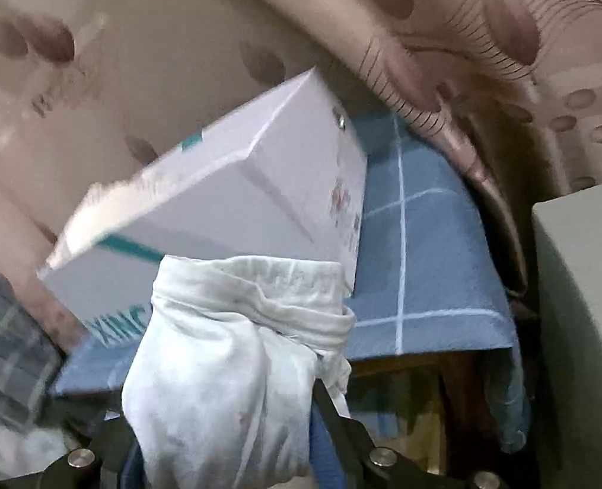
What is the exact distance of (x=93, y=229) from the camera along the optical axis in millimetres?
315

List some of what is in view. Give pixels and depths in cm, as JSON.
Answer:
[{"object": "blue checked cloth", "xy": [422, 258], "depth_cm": 22.3}, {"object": "white box", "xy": [235, 187], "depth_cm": 19.6}]

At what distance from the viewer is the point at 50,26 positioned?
0.42m

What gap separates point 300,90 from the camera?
0.28m

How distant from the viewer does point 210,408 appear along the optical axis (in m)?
0.08

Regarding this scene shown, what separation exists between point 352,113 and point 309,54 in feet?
0.37

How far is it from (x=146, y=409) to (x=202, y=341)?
25 mm

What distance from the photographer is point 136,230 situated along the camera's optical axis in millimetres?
224

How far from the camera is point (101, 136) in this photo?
59.0 cm

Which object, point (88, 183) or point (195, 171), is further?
point (88, 183)

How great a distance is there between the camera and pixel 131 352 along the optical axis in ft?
1.02

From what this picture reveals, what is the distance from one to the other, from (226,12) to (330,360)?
476mm

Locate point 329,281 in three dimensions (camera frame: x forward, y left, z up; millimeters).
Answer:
(122, -10, -12)

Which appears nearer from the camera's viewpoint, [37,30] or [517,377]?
[517,377]

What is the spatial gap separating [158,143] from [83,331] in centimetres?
52.6

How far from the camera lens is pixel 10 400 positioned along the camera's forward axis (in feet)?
2.60

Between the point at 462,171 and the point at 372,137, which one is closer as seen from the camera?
the point at 462,171

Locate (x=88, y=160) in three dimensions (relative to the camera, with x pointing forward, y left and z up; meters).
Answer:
(0.616, 0.404, 0.178)
